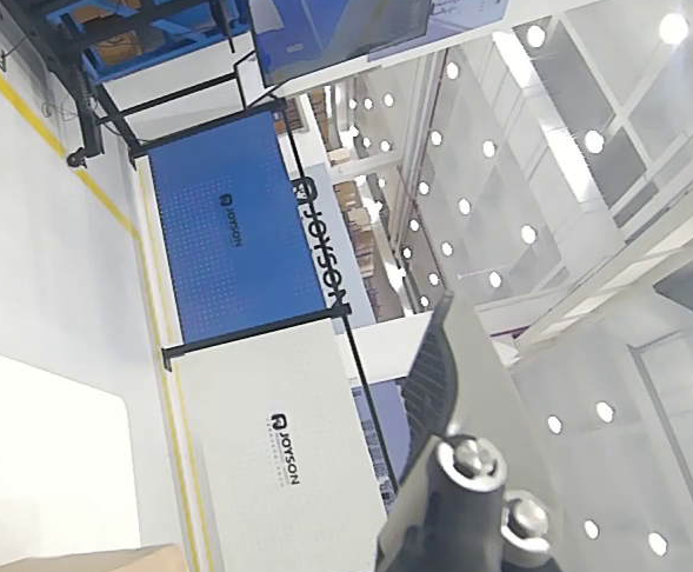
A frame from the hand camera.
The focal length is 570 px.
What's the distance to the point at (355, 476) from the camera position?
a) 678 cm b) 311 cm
b

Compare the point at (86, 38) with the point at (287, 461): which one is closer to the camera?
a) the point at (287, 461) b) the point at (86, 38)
b

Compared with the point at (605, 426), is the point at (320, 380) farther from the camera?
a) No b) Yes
a

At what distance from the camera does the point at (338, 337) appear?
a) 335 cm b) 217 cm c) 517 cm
a

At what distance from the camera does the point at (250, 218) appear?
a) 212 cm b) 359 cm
b

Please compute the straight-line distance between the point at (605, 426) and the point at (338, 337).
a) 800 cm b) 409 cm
b

